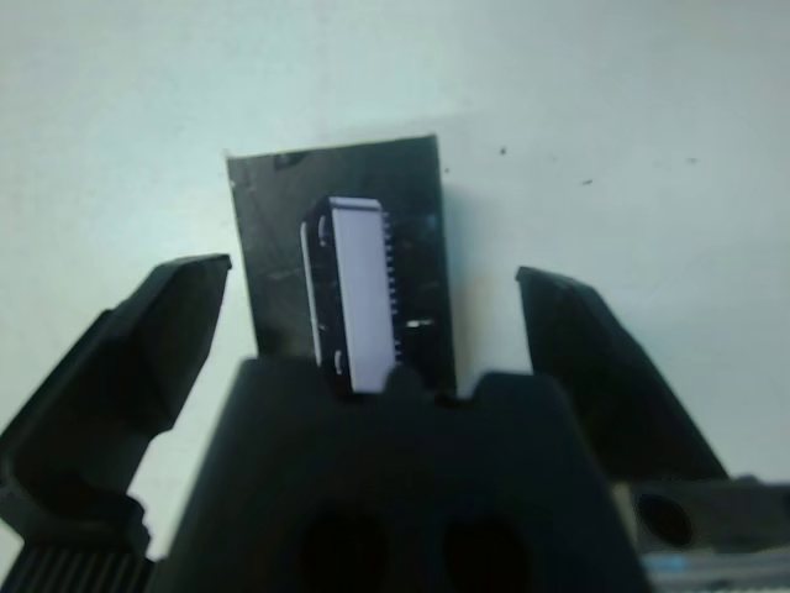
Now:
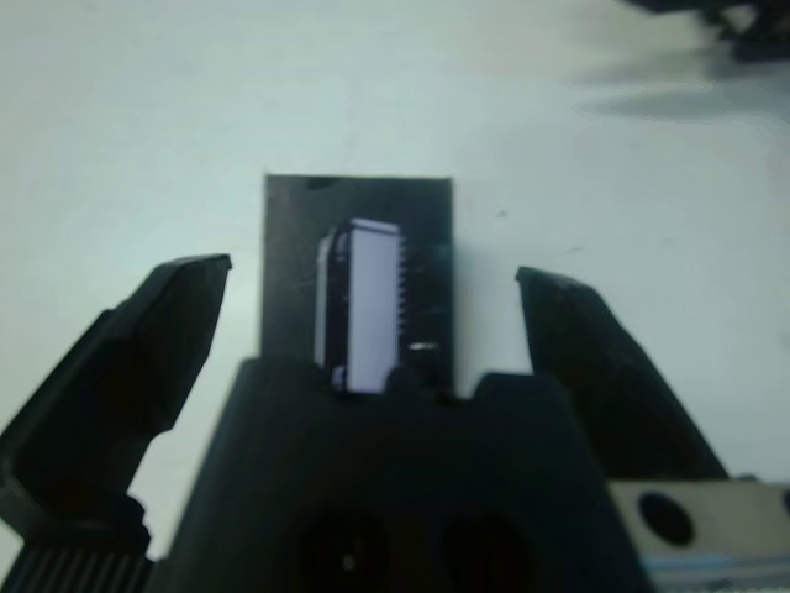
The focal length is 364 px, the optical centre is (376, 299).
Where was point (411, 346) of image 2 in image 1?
[406, 324]
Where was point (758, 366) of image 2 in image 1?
[779, 296]
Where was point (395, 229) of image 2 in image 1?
[377, 204]
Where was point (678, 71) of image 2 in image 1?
out of view
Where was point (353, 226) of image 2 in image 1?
[332, 206]
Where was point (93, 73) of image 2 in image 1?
[36, 42]
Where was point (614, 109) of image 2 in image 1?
[631, 3]
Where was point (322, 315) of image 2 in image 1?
[312, 304]
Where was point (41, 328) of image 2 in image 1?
[52, 325]
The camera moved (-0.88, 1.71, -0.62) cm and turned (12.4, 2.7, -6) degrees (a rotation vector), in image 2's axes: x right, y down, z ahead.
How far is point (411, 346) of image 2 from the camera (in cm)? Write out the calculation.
Same point in image 1: (406, 324)
Lens distortion: small
With the camera's turn undone = (406, 324) rotated by (-12.4, -2.7, 6) degrees = (382, 408)
Parallax in y = 408 − 346 = 62 px
Pixels from centre = 408 − 299 = 109 px
Depth = (focal length × move down − pixels from centre × move ahead) ÷ parallax = (364 × 1.71 − 109 × (-0.62)) ÷ 62 = (622.44 − (-67.58)) ÷ 62 = 690.02 ÷ 62 = 11.1 cm
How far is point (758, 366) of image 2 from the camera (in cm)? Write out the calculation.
Same point in image 1: (779, 296)
Lens distortion: too large to triangulate
Depth by eye ≈ 14.3 cm
